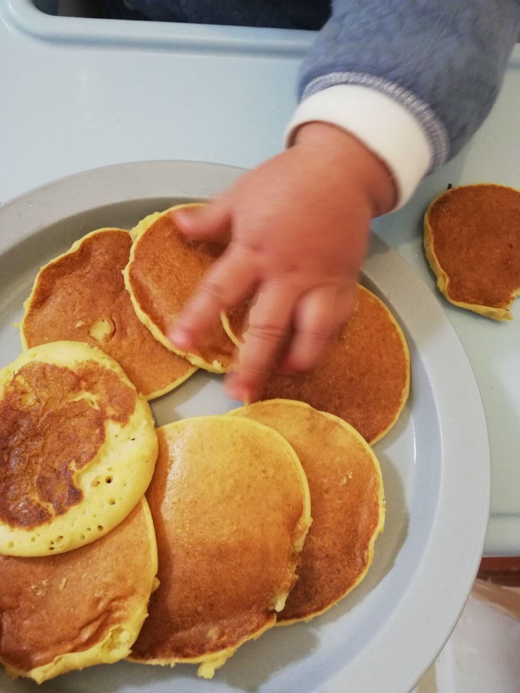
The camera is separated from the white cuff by 21.6 centimetres.
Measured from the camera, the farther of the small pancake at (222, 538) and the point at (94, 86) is the point at (94, 86).
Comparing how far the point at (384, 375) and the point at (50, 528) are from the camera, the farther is the point at (384, 375).
